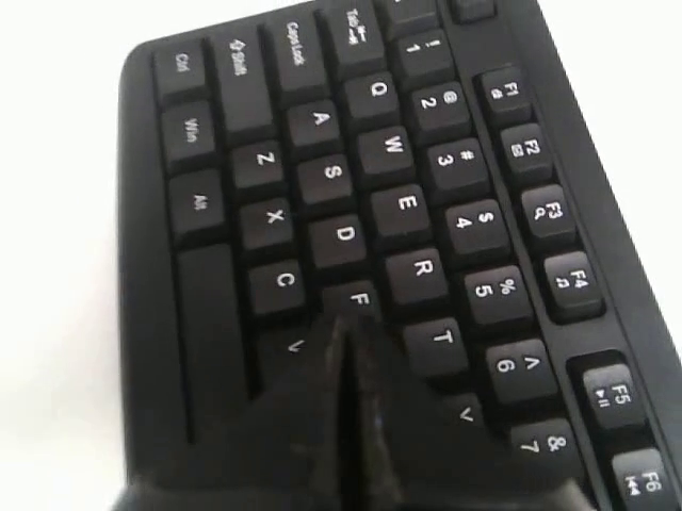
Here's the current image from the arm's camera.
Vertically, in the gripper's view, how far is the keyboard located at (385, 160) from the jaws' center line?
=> up by 1.6 inches
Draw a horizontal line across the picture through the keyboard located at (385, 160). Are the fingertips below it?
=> yes
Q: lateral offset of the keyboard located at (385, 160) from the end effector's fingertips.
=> right by 0.5 inches
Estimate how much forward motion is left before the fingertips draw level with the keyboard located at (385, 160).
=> around 1.9 inches
